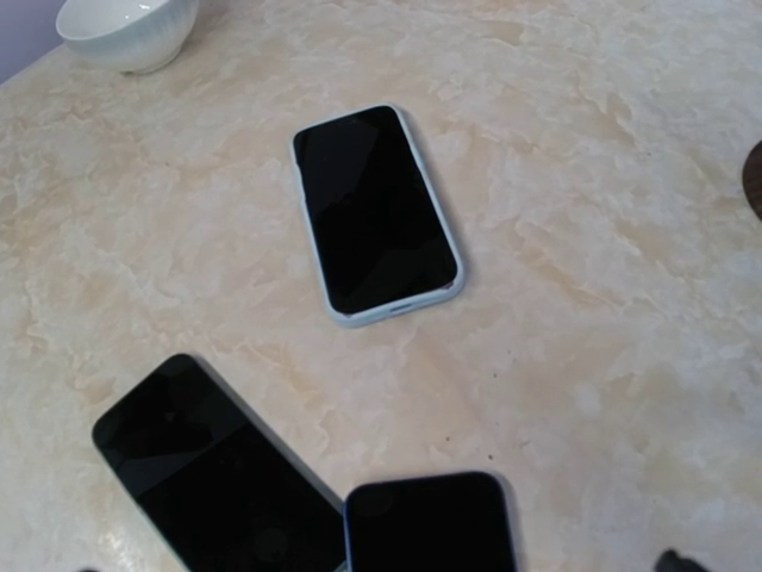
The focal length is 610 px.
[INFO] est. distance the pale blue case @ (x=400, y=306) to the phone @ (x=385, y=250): 35 mm
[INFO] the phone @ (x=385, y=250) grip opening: 74 mm
